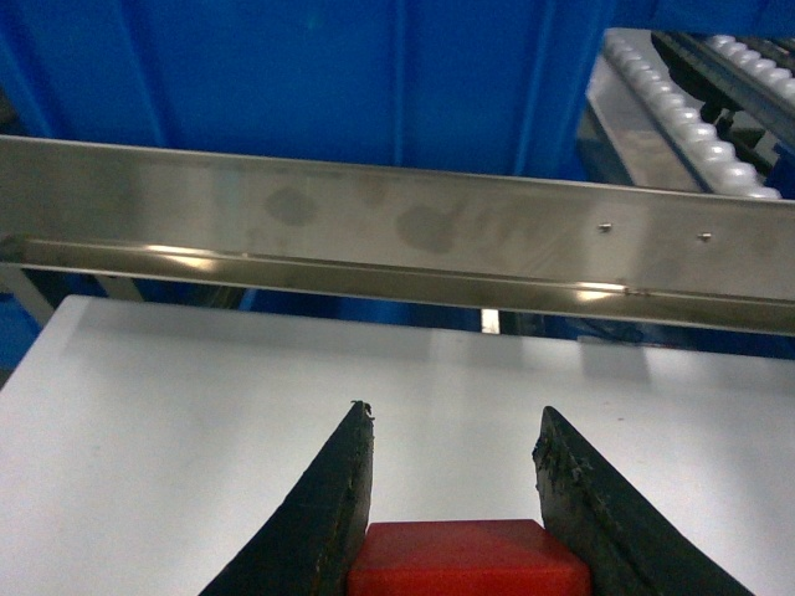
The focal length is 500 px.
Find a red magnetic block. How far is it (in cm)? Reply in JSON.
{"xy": [466, 560], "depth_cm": 7.2}
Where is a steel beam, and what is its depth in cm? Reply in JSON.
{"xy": [398, 229], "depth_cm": 29.3}
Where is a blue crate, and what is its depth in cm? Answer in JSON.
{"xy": [374, 75], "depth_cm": 25.6}
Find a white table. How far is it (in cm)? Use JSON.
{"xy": [188, 424], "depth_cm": 37.3}
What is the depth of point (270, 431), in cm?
37.1
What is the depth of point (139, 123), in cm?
28.7
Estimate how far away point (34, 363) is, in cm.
40.1
